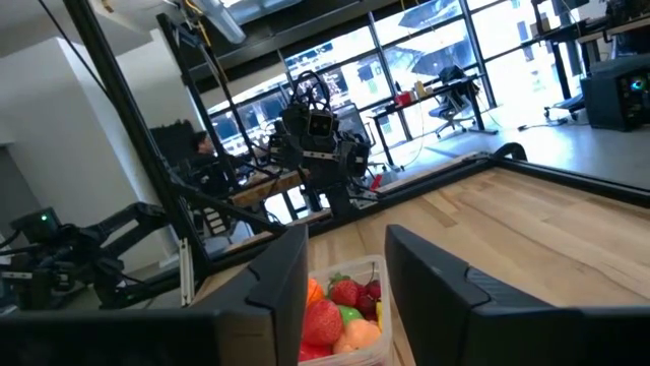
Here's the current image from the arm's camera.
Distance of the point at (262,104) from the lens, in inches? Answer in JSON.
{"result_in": 178.4}
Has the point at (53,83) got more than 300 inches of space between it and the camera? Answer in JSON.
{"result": false}
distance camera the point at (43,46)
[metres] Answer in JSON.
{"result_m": 3.469}
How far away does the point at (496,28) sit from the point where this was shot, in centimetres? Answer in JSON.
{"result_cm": 407.8}
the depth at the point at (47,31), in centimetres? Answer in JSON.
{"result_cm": 343.7}
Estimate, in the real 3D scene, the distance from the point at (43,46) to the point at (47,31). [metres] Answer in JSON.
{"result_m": 0.165}
